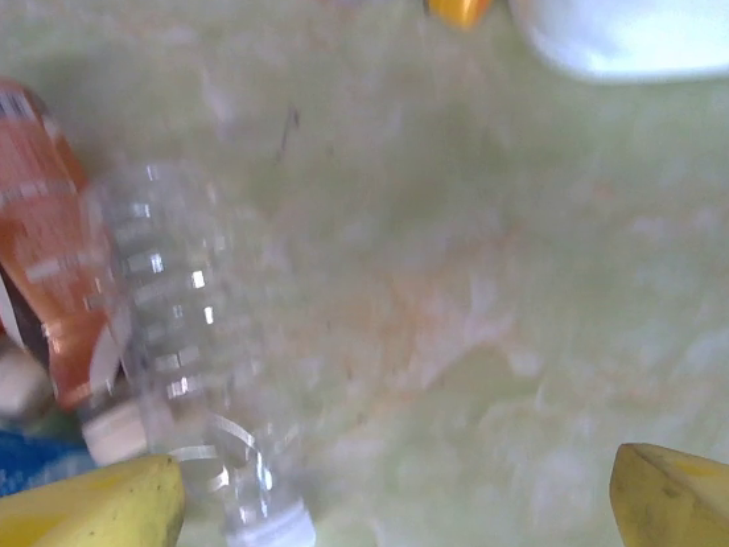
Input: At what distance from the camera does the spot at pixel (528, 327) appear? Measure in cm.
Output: 21.1 cm
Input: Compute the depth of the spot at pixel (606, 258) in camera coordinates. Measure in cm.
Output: 21.0 cm
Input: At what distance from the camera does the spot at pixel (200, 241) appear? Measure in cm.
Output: 24.2 cm
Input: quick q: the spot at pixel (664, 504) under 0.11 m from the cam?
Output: yep
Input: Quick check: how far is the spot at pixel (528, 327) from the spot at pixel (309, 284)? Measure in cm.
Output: 9.6 cm
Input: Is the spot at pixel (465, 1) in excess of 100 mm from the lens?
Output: yep
